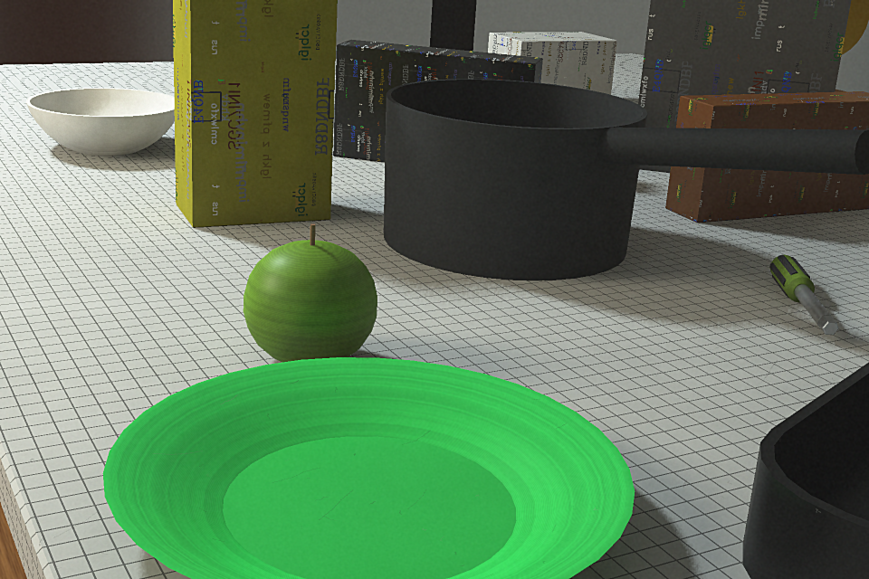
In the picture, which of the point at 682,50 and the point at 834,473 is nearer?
the point at 834,473

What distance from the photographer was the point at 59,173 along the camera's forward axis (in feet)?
2.88

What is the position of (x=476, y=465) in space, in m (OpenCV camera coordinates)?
(0.017, 0.072, 0.470)

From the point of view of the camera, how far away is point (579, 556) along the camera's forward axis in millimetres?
380

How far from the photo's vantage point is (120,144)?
92.0cm

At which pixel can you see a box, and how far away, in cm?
[767, 187], 87.0 cm

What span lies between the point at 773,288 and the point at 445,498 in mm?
357

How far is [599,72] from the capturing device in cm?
126.5

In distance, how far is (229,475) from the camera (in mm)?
448

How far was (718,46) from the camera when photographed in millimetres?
958

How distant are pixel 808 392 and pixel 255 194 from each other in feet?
1.26

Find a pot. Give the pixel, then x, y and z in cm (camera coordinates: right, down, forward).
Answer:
(551, 175), at (7.0, -6.8, 68.3)

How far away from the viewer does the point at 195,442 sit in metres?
0.46

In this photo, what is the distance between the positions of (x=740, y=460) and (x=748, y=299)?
21.8 cm

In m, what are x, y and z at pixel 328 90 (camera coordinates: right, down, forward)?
(-0.071, -0.134, 0.770)

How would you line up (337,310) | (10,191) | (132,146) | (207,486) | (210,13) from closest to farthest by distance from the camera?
(207,486) → (337,310) → (210,13) → (10,191) → (132,146)

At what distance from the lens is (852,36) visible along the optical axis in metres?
1.16

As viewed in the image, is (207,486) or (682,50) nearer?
(207,486)

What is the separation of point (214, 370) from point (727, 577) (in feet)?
0.86
